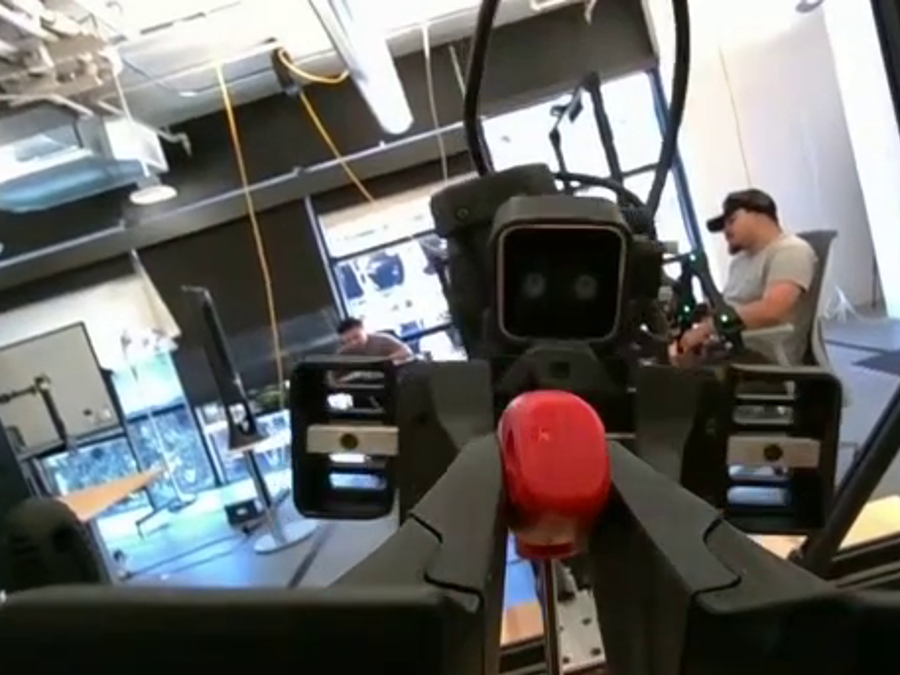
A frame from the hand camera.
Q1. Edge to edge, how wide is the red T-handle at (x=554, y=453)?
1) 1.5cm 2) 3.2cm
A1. 1

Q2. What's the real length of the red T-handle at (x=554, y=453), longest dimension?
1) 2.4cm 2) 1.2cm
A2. 1

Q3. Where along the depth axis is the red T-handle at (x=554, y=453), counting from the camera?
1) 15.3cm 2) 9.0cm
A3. 2

